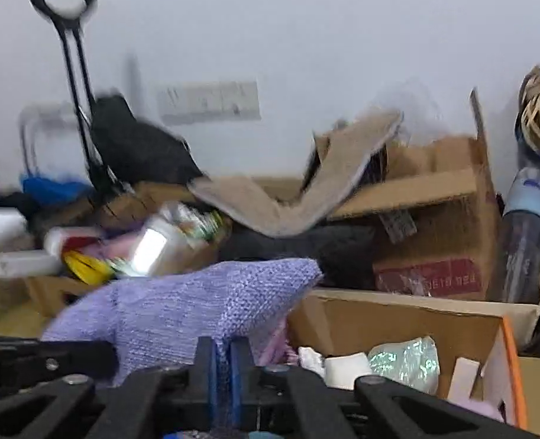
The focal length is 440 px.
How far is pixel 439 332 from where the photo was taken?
364 mm

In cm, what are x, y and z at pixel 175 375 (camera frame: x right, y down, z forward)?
(-2.2, 3.6, 9.7)

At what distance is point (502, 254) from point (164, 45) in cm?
84.7

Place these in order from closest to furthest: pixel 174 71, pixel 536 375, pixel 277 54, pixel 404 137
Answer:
pixel 536 375 < pixel 404 137 < pixel 277 54 < pixel 174 71

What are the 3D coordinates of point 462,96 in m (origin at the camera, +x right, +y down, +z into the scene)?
(0.398, -0.252, 0.819)

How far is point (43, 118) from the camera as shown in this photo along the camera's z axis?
113.7cm

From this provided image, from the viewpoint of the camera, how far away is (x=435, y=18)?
2.558ft

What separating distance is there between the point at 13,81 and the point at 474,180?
4.098 feet

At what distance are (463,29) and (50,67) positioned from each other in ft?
3.426

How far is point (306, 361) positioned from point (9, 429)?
340 mm

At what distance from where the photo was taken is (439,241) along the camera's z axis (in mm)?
549

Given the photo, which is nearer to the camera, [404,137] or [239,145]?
[404,137]

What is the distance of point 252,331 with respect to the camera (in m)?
0.144

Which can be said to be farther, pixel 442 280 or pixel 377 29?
pixel 377 29

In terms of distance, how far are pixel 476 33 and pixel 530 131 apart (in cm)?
22.9

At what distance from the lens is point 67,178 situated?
1.145 metres

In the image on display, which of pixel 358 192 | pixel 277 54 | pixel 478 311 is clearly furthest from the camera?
pixel 277 54

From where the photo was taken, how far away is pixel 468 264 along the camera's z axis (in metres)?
0.528

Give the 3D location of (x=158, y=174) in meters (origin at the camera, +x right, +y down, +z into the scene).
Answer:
(-0.211, -0.087, 0.823)

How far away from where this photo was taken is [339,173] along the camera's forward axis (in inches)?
23.48

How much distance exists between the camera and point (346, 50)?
86.3cm

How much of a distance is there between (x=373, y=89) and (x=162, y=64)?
1.622 feet

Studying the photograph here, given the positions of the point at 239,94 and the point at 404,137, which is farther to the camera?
the point at 239,94
